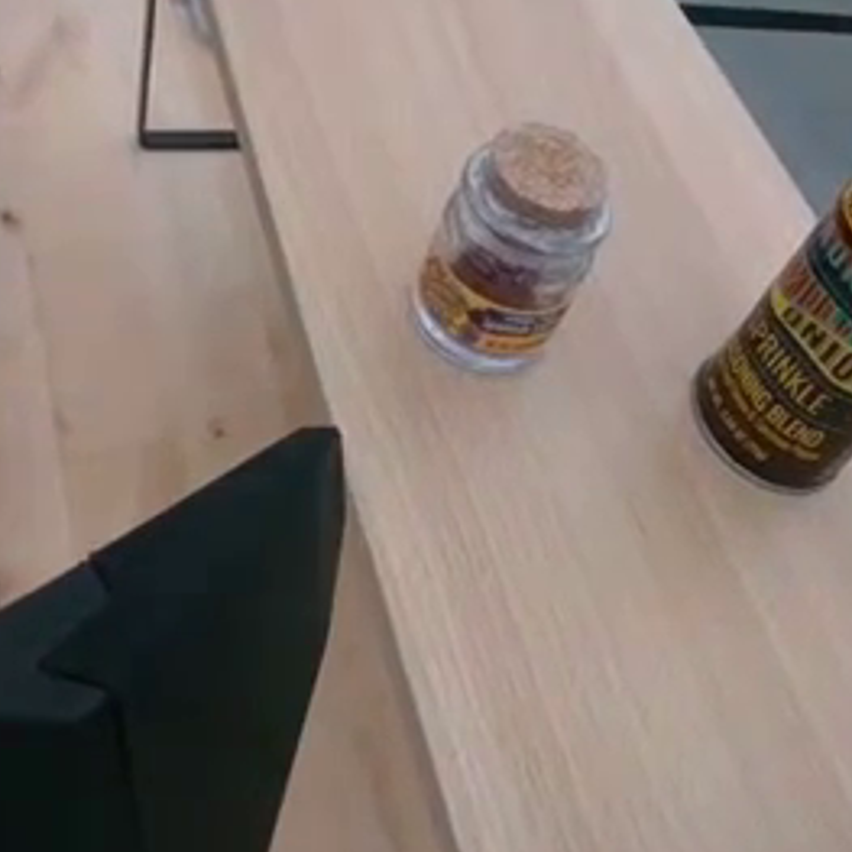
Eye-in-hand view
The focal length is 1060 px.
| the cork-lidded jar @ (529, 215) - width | 0.037 meters |
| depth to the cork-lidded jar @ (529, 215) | 0.250 meters |
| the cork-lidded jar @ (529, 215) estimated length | 0.068 meters |
